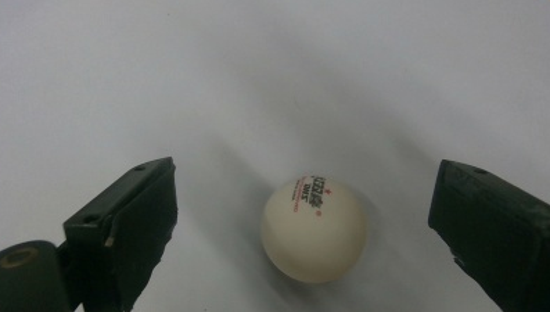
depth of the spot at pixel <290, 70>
161 mm
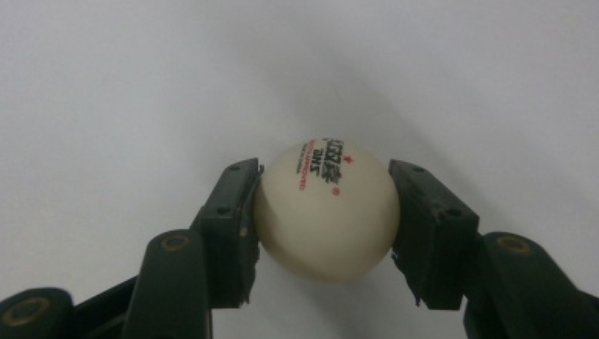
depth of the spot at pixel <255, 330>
138 mm
